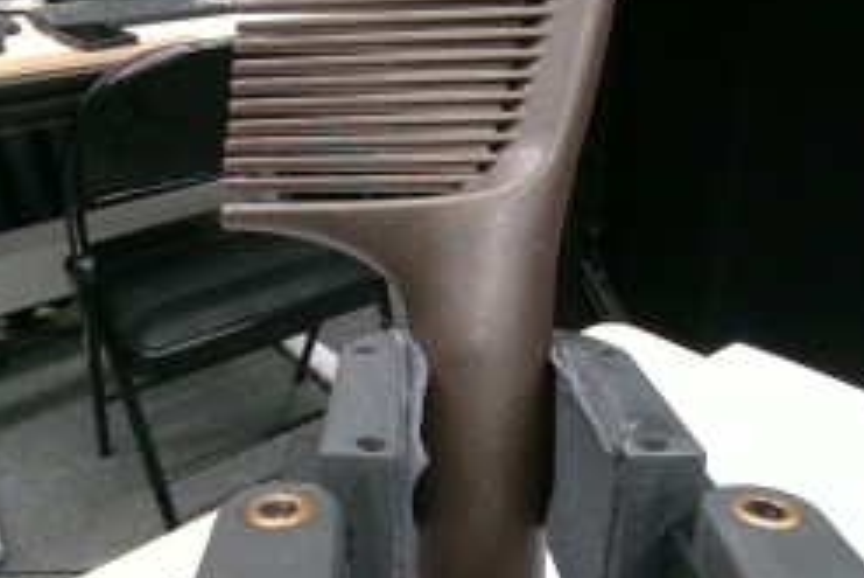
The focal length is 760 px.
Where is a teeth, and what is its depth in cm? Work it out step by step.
Position in the image: (386, 68)
Edge pixels: (232, 85), (529, 85)
Apparent size = 529 − 232 = 297 px
Physical size ≈ 4.0 cm
Distance = focal length × physical size / apparent size = 760 × 4.0 / 297 = 10.2 cm
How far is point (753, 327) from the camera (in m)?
1.258
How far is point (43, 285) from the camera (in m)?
1.452
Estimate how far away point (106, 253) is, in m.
1.174
